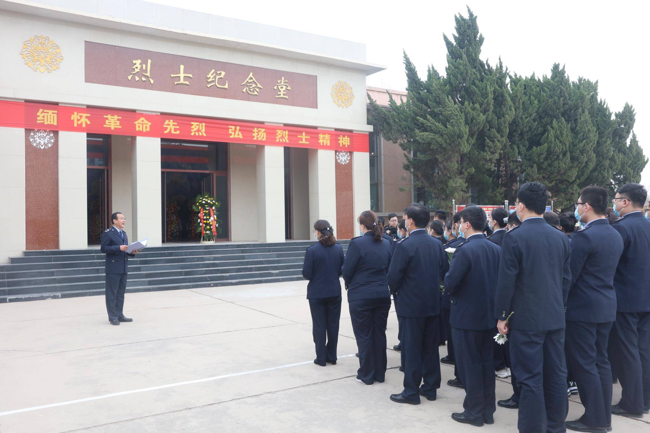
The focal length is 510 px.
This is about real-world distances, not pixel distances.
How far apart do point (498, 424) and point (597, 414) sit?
2.30 feet

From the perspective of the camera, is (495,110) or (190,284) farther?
(495,110)

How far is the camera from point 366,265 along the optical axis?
4970mm

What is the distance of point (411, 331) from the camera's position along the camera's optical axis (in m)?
4.32

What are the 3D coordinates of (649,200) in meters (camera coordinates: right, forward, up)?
(3.44, 5.32, 0.17)

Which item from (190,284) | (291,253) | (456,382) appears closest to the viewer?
(456,382)

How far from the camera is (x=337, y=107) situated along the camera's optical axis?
16.8 metres

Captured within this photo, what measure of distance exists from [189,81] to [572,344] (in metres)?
13.0

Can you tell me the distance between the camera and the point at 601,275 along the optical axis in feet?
12.5

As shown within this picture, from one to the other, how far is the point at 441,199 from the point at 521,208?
13.5 m

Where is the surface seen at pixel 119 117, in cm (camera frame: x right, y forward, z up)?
(-543, 1348, 262)

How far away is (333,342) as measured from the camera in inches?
217

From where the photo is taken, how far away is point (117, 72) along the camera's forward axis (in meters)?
13.5

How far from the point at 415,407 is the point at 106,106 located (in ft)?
39.0

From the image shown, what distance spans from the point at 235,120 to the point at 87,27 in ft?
14.6

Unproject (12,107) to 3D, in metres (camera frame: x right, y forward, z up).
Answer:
(-7.38, 12.10, 2.59)

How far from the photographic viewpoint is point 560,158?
1693cm

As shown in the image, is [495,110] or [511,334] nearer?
[511,334]

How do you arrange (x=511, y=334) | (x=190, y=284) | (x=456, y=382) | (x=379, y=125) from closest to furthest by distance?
(x=511, y=334) < (x=456, y=382) < (x=190, y=284) < (x=379, y=125)

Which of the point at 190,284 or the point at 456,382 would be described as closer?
the point at 456,382

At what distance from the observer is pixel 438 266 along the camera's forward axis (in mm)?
4478

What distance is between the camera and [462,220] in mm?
4188

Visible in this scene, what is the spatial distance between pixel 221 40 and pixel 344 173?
18.5 feet
